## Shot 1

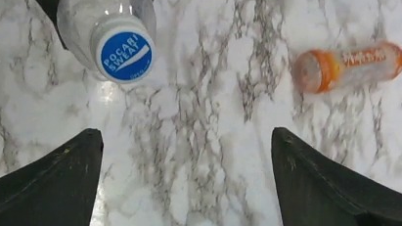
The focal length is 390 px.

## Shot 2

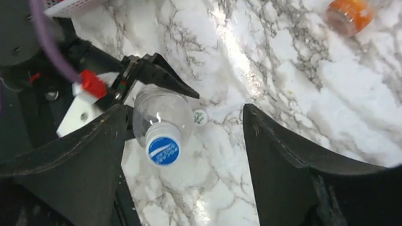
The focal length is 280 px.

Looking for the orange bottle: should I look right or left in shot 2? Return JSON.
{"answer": "right"}
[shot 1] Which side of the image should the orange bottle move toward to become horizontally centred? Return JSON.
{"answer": "left"}
